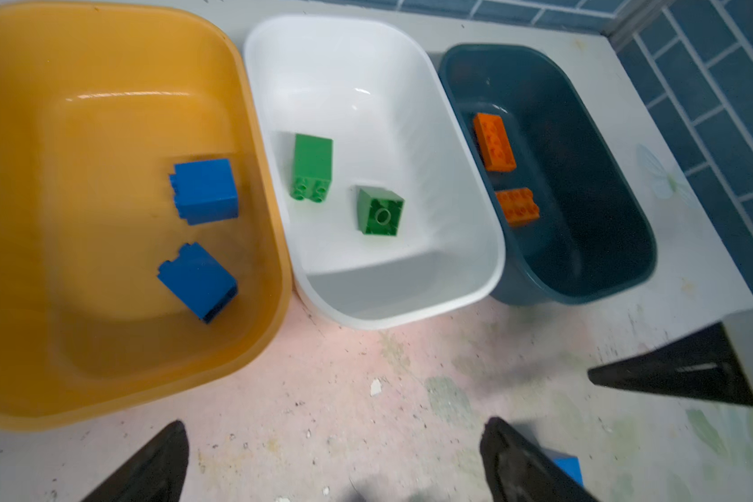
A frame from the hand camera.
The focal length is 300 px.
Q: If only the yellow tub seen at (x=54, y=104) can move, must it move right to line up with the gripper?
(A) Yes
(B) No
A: A
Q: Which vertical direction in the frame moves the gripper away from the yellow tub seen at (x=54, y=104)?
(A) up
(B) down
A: B
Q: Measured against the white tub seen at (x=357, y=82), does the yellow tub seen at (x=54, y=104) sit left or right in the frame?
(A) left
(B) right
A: A
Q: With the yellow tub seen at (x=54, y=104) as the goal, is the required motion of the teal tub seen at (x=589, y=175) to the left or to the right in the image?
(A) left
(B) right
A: A
